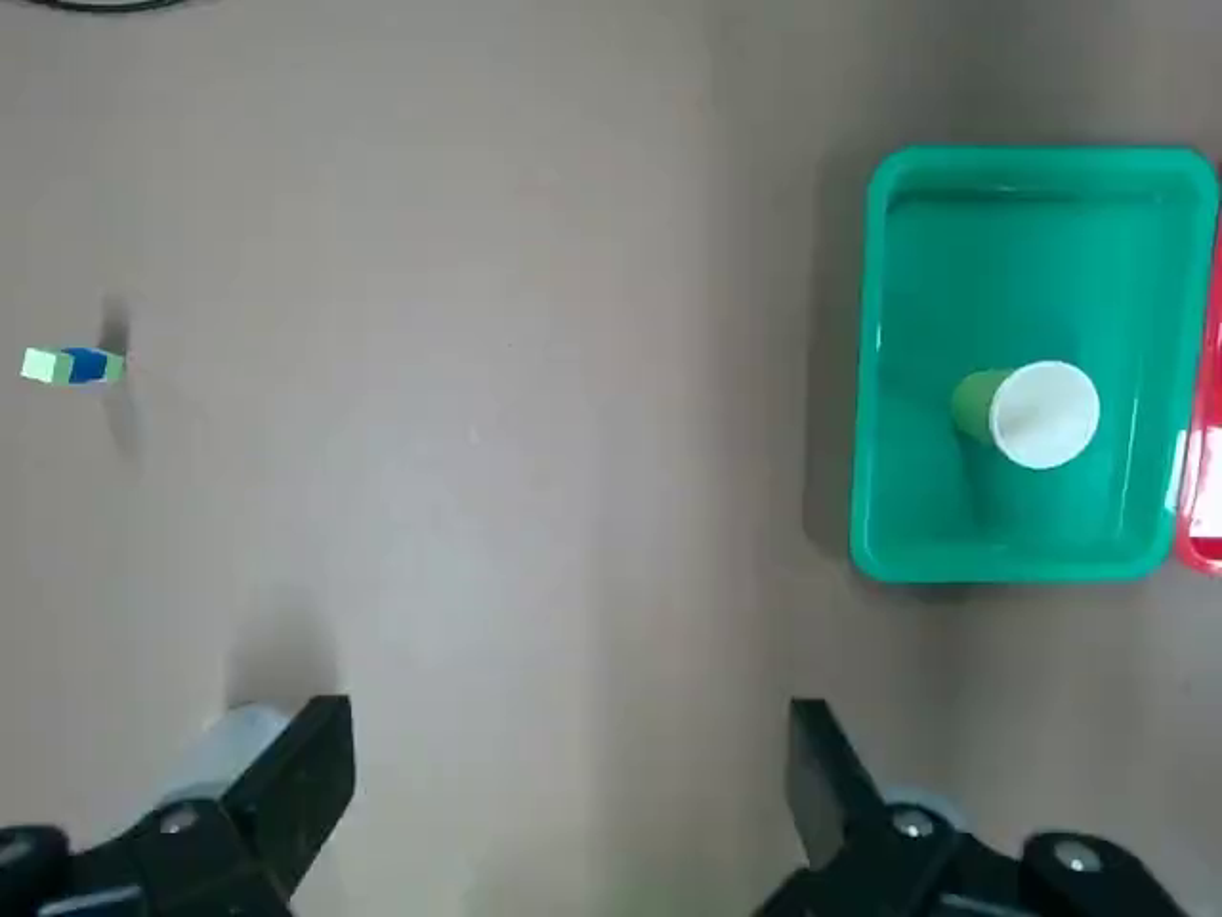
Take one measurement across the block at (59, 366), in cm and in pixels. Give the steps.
Real size ≈ 7.8 cm
Edge pixels: (21, 366), (125, 366)
Apparent size = 125 - 21 = 104 px
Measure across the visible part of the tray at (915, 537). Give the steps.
Real size ≈ 33.6 cm
Edge pixels: (1021, 583), (1044, 148)
Apparent size = √((1044 - 1021)² + (583 - 148)²) = 436 px
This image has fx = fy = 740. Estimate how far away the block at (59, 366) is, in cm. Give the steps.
Distance from the camera = focal length × real size / apparent size = 740 × 7.8 / 104 = 55.5 cm
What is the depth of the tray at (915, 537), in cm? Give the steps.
Distance from the camera = focal length × real size / apparent size = 740 × 33.6 / 436 = 57.0 cm
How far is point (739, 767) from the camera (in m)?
0.652
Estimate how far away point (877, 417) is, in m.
0.602
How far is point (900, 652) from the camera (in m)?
0.636
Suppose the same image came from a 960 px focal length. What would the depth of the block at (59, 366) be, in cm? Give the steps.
Distance from the camera = focal length × real size / apparent size = 960 × 7.8 / 104 = 72.0 cm
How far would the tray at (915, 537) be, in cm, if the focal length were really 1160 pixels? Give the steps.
Distance from the camera = focal length × real size / apparent size = 1160 × 33.6 / 436 = 89.4 cm
